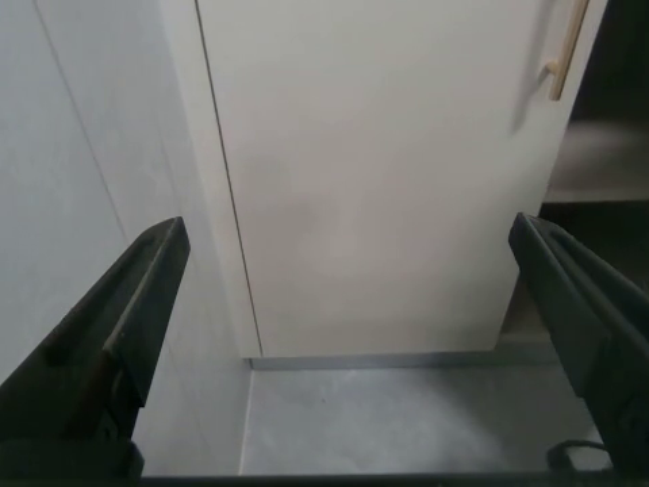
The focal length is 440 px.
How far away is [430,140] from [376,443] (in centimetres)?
51.5

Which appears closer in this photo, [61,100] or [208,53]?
[61,100]

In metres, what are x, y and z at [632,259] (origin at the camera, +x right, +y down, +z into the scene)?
(0.459, 0.023, 0.655)

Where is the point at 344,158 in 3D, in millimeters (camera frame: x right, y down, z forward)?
(23, -97, 507)

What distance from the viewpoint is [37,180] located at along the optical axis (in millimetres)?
219

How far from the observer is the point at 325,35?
0.423m

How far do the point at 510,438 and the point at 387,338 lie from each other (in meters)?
0.275

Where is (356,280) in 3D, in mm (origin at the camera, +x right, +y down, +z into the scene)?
(45, 52, 626)

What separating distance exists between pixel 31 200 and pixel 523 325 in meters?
0.720

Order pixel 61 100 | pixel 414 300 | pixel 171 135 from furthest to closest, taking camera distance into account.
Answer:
pixel 414 300 → pixel 171 135 → pixel 61 100

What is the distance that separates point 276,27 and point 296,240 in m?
0.254

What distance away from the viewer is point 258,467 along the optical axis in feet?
2.324

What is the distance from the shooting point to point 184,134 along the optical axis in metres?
0.448

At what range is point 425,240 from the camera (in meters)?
0.589

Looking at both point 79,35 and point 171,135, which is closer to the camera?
point 79,35

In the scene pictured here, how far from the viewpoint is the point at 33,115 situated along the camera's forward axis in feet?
0.708

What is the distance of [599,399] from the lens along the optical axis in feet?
0.301

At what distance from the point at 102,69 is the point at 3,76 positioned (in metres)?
0.094

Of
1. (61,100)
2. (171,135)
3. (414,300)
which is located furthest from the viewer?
(414,300)

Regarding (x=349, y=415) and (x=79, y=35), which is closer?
(x=79, y=35)

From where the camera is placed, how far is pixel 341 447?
2.413 feet

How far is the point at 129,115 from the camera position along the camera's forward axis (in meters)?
0.321

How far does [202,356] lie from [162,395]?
114 mm
